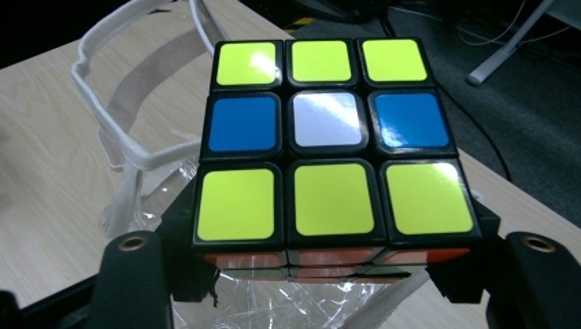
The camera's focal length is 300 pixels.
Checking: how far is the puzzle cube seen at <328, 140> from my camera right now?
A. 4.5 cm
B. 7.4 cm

B. 7.4 cm

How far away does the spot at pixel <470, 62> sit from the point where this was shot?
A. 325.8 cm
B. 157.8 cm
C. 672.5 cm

B. 157.8 cm

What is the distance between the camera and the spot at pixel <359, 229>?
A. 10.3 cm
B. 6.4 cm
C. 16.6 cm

B. 6.4 cm

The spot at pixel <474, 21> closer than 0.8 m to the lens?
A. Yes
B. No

B. No

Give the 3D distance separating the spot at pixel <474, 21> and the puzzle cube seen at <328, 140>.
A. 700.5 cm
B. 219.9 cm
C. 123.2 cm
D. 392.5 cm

B. 219.9 cm

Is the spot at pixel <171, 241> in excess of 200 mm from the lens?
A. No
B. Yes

A. No

